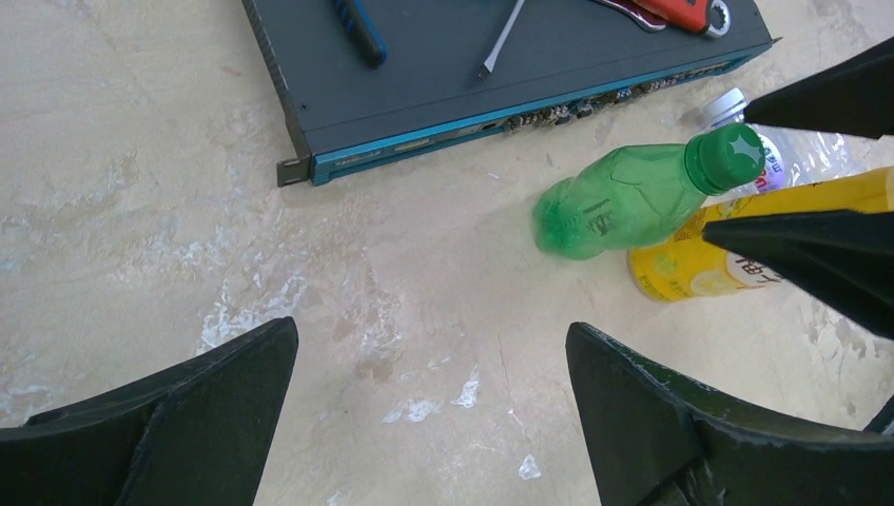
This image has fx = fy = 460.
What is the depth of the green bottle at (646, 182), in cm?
27.0
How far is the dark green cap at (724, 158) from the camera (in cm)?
21.5
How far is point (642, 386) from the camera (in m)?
0.09
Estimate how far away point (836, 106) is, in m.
0.20
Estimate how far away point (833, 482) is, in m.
0.05
